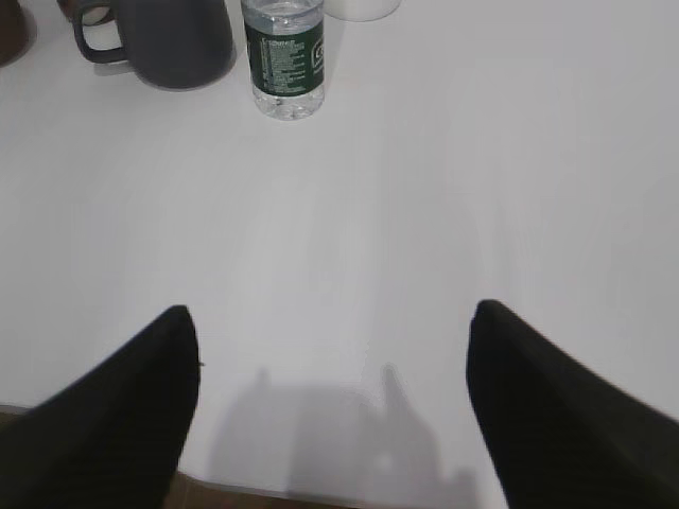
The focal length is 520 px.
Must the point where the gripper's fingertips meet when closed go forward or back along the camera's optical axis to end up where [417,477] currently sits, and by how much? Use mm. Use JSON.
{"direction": "forward", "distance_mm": 140}

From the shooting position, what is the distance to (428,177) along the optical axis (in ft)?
1.232

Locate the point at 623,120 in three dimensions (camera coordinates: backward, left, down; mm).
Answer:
(-411, -220, -90)

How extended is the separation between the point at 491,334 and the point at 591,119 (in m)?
0.368

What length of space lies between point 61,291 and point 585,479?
1.063 feet

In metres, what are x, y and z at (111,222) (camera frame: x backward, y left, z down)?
(-0.351, 0.154, -0.009)

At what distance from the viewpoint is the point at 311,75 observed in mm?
385

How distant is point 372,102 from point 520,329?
34.7 cm

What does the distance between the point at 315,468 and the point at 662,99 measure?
1.281ft

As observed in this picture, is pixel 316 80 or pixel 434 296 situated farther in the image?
pixel 316 80

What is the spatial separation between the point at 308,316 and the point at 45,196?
20.7 cm

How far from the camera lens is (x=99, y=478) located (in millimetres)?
75

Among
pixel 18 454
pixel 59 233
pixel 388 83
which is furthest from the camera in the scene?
pixel 388 83

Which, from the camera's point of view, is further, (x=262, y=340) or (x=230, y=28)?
(x=230, y=28)

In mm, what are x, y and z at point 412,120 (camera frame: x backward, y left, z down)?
(-412, -56, -91)

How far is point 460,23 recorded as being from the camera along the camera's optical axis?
494 millimetres

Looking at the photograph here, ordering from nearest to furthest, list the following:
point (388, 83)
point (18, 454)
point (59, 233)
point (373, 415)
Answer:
point (18, 454) < point (373, 415) < point (59, 233) < point (388, 83)

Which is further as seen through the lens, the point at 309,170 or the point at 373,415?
the point at 309,170

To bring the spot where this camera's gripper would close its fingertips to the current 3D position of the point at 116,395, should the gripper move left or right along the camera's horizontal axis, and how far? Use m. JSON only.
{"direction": "left", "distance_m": 0.034}

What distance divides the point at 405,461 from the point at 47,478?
0.230m

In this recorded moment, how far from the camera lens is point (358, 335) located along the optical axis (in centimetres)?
30.4

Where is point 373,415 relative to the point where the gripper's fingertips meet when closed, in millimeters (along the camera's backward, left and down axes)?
(-157, -18, 70)

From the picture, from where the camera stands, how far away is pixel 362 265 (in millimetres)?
332

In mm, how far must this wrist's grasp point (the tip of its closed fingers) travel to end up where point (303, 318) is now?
192

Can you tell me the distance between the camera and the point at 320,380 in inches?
11.38

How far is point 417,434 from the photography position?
0.273m

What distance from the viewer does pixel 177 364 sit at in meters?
0.106
